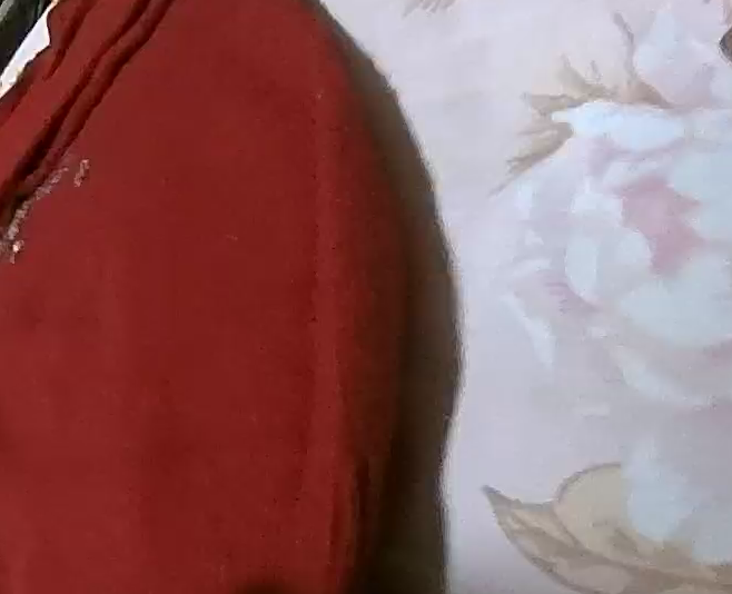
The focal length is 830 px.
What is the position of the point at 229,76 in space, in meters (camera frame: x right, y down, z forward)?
(-0.043, -0.075, 0.269)

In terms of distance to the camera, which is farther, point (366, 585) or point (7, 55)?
point (7, 55)

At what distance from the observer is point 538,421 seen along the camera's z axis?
13.3cm

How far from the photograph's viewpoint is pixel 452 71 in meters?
0.192

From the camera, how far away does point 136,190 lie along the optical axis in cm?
28.6

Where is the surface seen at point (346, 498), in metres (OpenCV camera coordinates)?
(-0.003, 0.035, 0.140)

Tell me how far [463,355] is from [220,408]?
0.057m

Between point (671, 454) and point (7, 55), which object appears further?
point (7, 55)

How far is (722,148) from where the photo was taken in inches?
5.09

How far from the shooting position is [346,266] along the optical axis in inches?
6.59

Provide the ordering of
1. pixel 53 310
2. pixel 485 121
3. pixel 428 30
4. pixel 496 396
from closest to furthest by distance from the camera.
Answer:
pixel 496 396 → pixel 485 121 → pixel 428 30 → pixel 53 310

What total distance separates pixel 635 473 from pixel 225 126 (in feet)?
0.590

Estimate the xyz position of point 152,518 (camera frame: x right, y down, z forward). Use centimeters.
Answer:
(-4.6, 4.8, 17.3)

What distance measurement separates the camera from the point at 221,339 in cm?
19.7

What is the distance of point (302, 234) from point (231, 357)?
3.4 cm

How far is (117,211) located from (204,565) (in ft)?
0.566

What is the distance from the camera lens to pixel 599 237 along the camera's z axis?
14.1 cm

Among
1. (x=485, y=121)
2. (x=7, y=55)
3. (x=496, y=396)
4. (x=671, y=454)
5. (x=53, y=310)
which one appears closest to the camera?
(x=671, y=454)

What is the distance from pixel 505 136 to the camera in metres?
0.169

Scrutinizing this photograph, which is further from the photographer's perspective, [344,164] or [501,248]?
[344,164]

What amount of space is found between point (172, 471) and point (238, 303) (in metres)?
0.047

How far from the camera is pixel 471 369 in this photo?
0.489ft

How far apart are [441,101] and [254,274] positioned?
0.063 metres
